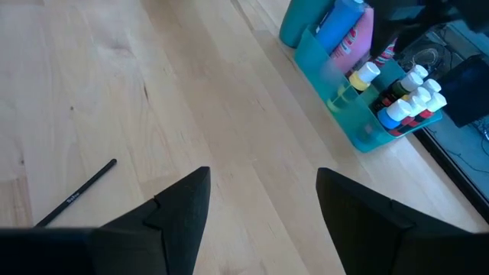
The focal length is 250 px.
Query: Approach-axis distance from fingertips to the bottle @ (341, 18), please.
Result: 35.1cm ahead.
Query: What lateral offset do the fingertips have to make up to be aligned with the bottle @ (341, 18)?
Result: Approximately 15.1cm to the right.
